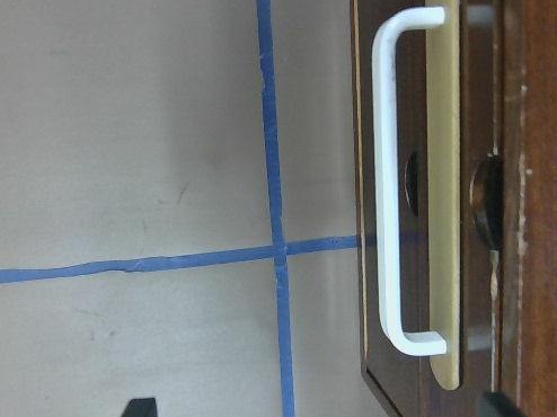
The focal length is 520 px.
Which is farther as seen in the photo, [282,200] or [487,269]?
[282,200]

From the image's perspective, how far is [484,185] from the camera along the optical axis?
22.1cm

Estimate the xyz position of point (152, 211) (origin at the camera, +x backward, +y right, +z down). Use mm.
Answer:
(-388, -94, 2)

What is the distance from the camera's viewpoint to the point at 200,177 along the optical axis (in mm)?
390

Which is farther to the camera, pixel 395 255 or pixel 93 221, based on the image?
pixel 93 221

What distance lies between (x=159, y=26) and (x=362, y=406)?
1.118 ft

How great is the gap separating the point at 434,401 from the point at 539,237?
0.430 feet

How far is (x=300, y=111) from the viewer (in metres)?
0.395

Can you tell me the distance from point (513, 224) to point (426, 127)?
8.0cm

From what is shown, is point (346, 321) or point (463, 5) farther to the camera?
point (346, 321)

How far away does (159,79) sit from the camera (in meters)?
0.376

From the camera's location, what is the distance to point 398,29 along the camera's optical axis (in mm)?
237

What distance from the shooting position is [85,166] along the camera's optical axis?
0.376 meters

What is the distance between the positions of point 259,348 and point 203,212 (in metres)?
0.120

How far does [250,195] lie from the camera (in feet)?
1.308

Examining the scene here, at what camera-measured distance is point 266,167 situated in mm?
397

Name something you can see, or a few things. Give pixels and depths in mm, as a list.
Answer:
- pale handle [388, 188]: 260 mm

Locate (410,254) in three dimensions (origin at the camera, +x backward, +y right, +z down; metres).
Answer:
(-0.296, 0.075, 0.026)
